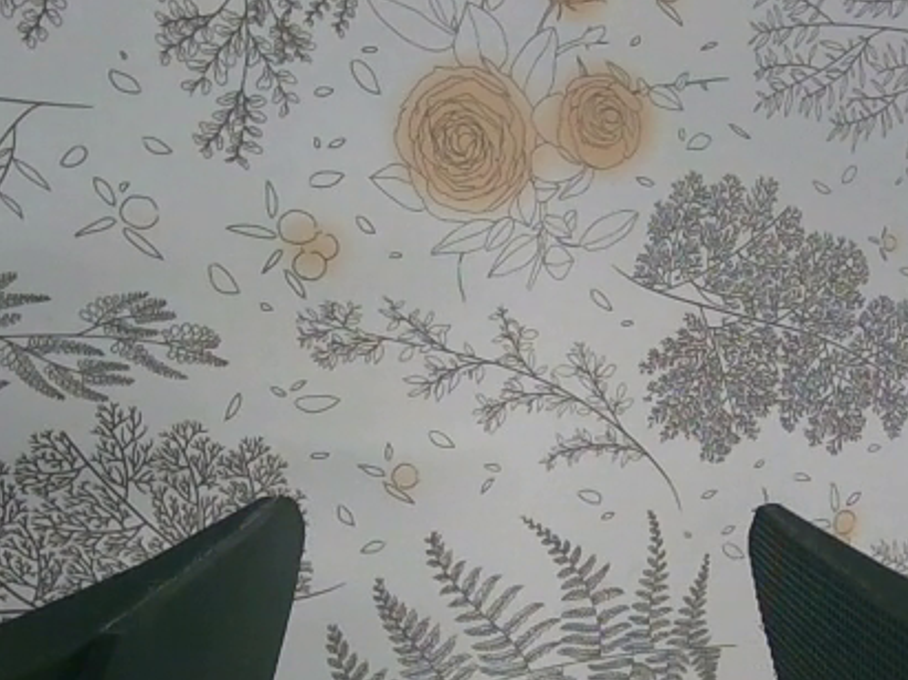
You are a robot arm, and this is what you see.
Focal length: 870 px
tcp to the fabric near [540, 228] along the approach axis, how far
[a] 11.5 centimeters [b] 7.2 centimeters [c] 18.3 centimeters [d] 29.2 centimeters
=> [a]
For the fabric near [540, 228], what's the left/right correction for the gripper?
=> 0.5 centimeters right
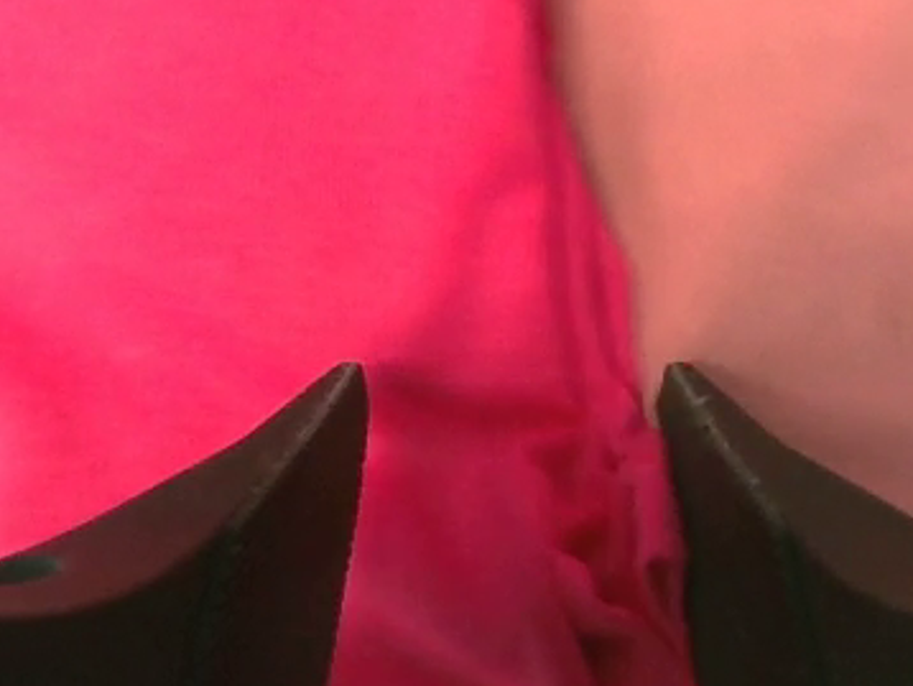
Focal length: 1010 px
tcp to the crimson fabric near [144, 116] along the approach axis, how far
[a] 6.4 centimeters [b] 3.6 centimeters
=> [b]
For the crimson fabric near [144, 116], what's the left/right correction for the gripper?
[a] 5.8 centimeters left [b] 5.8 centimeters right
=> [a]
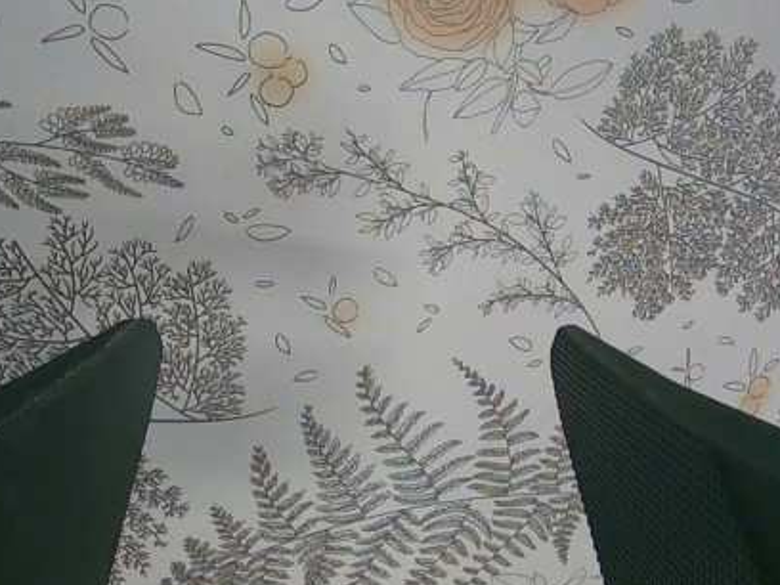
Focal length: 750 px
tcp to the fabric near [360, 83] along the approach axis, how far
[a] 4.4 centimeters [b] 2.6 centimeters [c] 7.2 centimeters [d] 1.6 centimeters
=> [c]
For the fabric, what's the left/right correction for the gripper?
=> 0.2 centimeters right
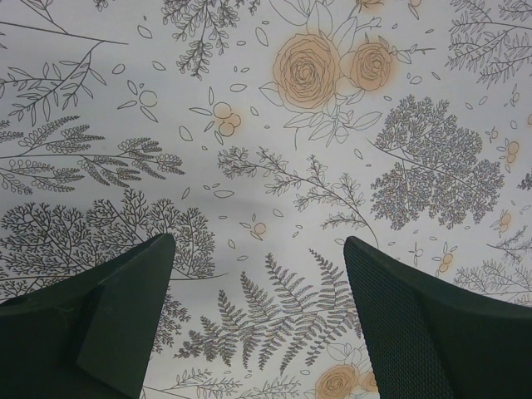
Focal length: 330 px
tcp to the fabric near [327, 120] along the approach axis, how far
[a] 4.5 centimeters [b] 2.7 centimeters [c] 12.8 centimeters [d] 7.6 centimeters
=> [d]
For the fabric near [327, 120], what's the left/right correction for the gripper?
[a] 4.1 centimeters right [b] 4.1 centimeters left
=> [a]
